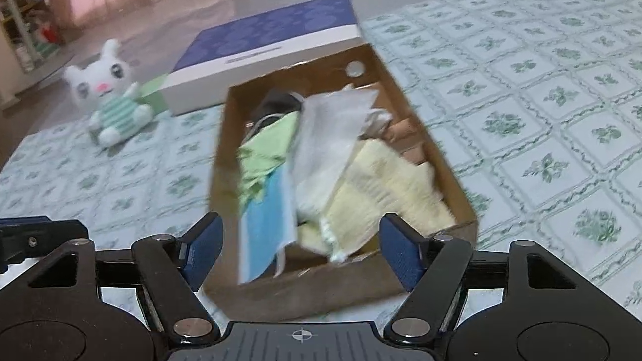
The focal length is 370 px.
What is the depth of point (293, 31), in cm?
64.6
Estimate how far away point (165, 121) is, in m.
0.642
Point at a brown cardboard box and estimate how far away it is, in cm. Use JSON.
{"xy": [311, 286], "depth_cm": 25.6}
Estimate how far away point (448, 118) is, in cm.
42.6
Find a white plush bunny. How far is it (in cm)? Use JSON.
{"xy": [104, 88], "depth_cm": 58.5}
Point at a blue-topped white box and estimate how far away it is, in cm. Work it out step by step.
Pixel: (228, 55)
Endpoints: (164, 82), (356, 19)
Apparent span = sqrt((356 - 164)^2 + (82 - 19)^2) = 202 px
True span: about 35.8 cm
Distance from the camera = focal length * true span / apparent span = 370 * 35.8 / 202 = 65.6 cm
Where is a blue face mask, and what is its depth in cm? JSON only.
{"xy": [267, 227], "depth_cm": 32.5}
